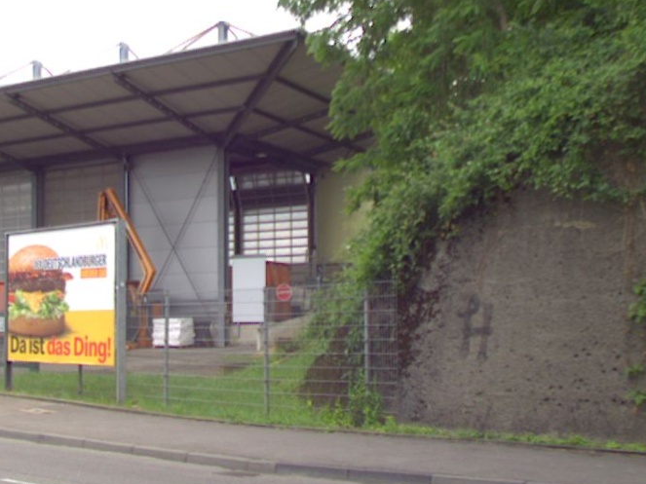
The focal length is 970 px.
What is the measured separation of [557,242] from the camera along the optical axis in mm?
12455

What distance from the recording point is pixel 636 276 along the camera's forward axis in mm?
11856

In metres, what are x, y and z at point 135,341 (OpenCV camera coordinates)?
(-3.41, 1.75, 17.34)

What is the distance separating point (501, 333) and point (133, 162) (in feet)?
99.5

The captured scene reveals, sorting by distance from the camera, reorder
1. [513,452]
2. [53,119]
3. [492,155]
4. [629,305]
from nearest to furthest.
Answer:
[513,452] → [629,305] → [492,155] → [53,119]

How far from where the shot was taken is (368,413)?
546 inches

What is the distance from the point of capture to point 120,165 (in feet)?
134

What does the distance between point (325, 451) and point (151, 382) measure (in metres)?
9.15

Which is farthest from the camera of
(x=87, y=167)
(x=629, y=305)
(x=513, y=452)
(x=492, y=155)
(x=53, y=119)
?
(x=87, y=167)

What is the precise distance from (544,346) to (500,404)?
91 cm

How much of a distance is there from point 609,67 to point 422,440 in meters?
4.89

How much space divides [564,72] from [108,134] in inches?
1139

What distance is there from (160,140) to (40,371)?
17.7 metres

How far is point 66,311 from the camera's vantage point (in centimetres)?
1829

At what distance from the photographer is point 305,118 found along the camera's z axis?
125 feet

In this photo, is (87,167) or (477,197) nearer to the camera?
(477,197)

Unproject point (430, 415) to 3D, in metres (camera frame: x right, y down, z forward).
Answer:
(1.41, 2.27, 13.23)

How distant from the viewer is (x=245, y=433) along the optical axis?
1295 centimetres

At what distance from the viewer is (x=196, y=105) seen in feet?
117

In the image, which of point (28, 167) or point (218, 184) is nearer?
point (218, 184)

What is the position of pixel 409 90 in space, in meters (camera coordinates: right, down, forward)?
(1.34, -2.35, 15.97)

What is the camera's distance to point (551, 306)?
12.4m

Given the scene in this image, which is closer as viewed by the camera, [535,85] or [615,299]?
[615,299]
